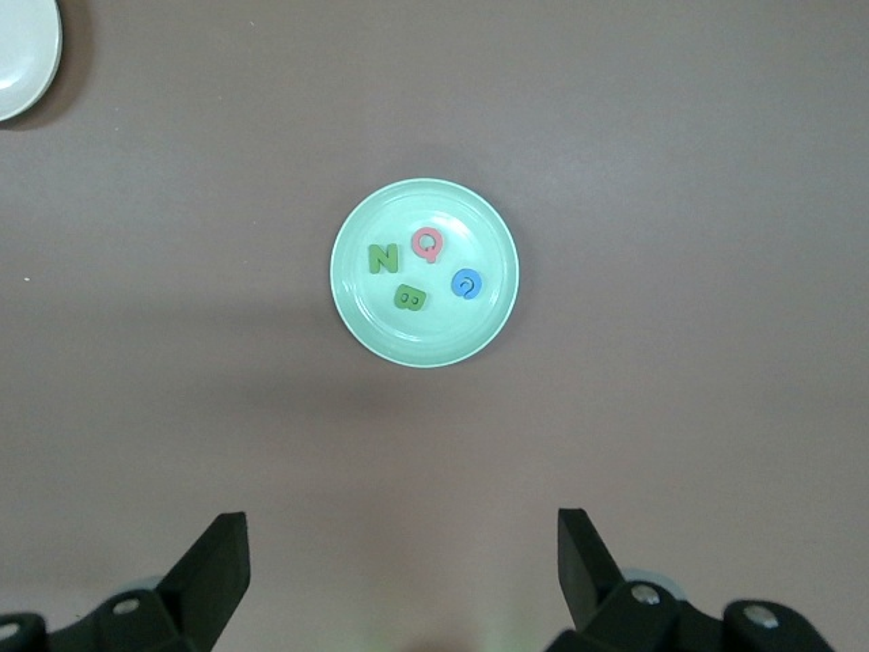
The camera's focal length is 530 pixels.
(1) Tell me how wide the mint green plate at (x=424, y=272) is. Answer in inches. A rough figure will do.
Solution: 8
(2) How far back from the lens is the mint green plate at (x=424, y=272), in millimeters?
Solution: 573
